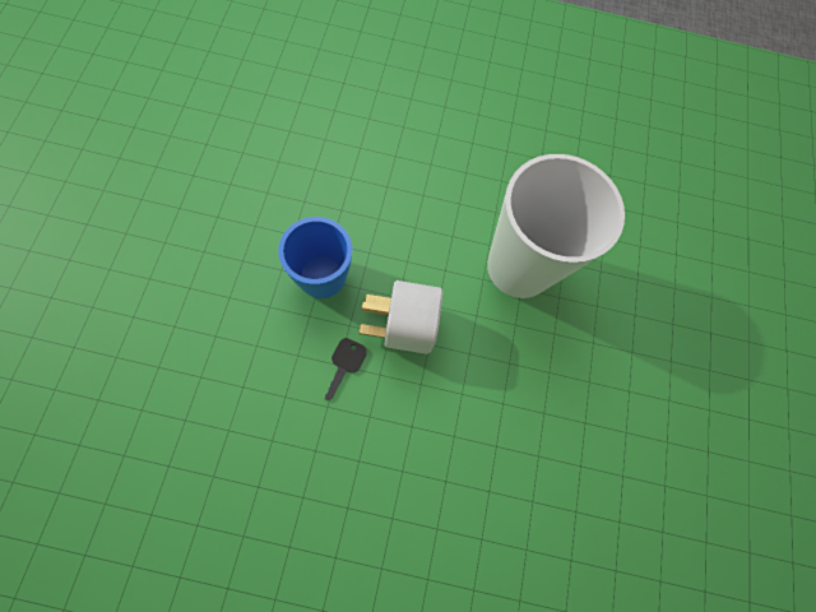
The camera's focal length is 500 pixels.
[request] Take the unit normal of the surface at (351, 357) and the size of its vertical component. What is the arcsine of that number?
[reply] 90°
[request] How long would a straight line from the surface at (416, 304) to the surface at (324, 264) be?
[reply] 8.8 cm
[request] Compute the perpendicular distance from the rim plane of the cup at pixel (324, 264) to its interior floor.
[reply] 4.5 cm
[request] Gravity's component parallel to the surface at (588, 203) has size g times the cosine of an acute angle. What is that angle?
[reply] 7°
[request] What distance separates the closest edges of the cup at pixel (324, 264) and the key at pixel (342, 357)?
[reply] 3.2 cm
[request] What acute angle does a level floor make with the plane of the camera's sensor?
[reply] 19°
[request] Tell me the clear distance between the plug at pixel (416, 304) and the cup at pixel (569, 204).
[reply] 4.4 cm
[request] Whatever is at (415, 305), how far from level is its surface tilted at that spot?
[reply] 0°
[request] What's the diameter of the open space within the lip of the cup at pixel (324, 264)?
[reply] 4.1 cm
